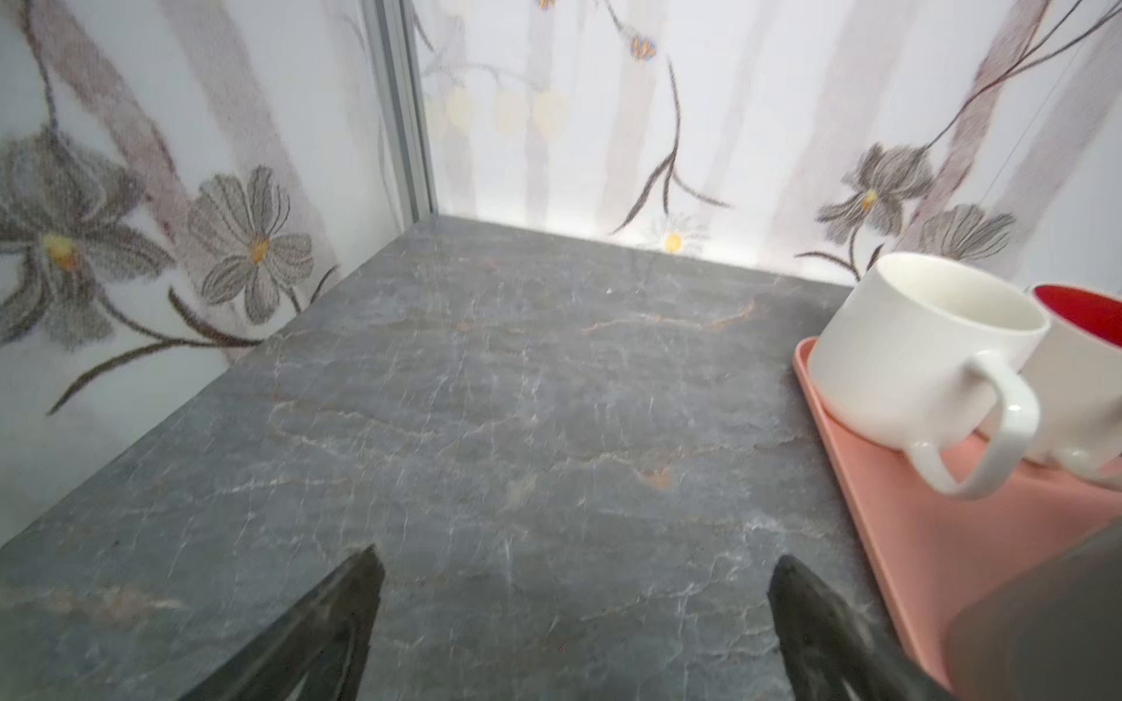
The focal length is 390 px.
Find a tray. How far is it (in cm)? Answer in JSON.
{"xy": [944, 548], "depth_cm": 19.5}
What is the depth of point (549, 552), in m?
0.185
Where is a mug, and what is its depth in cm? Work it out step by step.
Pixel: (932, 334)
Opposite edges: (886, 446), (1003, 280)
Span in the image = √((1003 - 886)² + (446 - 280)²) = 203 px
Physical span ≈ 11.0 cm
Depth = focal length · physical span / span in the image = 390 · 11.0 / 203 = 21.1 cm
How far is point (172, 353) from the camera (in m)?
0.262
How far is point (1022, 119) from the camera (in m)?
0.349
